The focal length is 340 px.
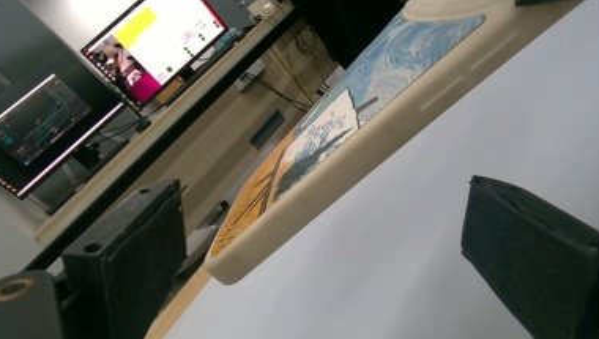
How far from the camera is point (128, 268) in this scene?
68 mm

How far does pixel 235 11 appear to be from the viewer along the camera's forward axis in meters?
3.19

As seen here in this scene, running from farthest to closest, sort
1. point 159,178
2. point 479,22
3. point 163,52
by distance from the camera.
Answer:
point 163,52 → point 159,178 → point 479,22

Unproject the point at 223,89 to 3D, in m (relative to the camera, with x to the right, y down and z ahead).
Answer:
(-0.253, -0.265, 1.125)

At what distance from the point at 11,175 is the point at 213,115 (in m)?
0.88

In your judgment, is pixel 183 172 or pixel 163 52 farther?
pixel 163 52

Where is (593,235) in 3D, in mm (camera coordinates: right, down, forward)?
(54, 12, 63)

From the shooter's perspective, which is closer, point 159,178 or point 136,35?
point 159,178

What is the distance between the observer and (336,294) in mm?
264

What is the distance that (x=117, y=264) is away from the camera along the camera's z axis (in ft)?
0.21

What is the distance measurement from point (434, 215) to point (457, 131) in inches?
3.78

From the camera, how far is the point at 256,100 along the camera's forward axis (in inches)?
60.54

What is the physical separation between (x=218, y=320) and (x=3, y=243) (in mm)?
1129

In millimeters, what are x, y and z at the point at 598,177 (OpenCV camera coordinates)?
(174, 5, 204)

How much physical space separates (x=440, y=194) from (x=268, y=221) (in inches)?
8.08

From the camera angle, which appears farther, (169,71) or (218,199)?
(169,71)

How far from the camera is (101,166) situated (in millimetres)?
1431

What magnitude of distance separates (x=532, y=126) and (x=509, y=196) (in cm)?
22.2

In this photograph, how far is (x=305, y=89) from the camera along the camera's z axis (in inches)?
65.96

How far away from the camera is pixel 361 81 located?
0.12 metres

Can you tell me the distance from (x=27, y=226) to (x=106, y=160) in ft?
1.30

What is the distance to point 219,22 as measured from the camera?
1.70m

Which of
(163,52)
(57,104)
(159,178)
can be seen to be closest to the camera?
(159,178)
